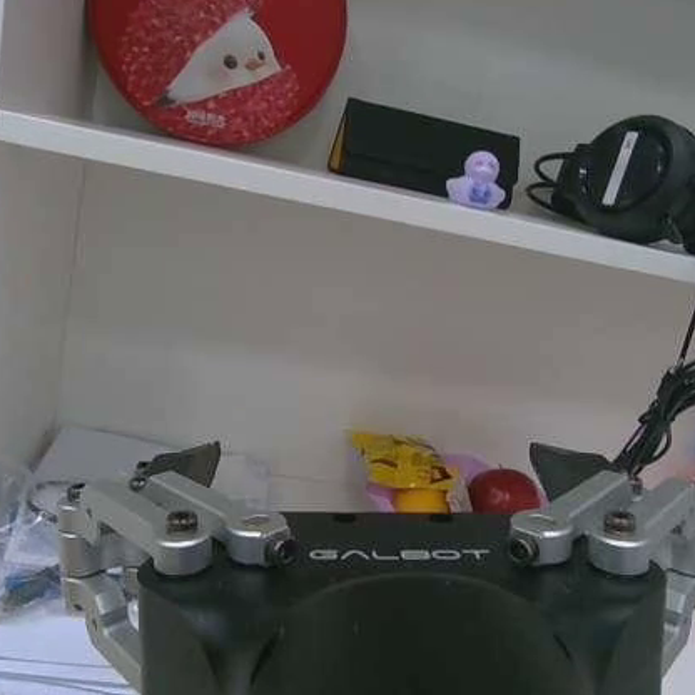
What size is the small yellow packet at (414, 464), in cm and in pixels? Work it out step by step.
Real size ≈ 9.4 cm
Endpoints: (363, 458), (453, 469)
Size in pixels = √((453 - 363)² + (469 - 458)²) = 91 px
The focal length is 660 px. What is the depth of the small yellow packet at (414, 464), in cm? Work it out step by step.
Distance from the camera = focal length · real size / size in pixels = 660 · 9.4 / 91 = 68.2 cm
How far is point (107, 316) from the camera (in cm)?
67.8
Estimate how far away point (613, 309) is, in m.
0.75
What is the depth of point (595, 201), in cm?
52.2
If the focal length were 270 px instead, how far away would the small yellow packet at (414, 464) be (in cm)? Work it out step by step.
Distance from the camera = focal length · real size / size in pixels = 270 · 9.4 / 91 = 27.9 cm
